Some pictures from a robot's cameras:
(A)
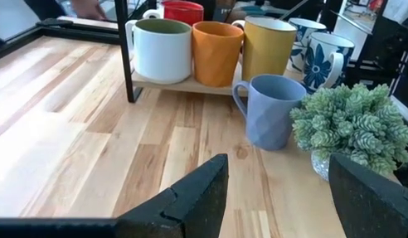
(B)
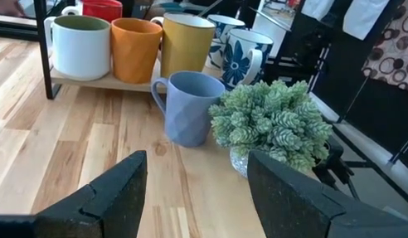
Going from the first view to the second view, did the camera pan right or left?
right
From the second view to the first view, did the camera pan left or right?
left
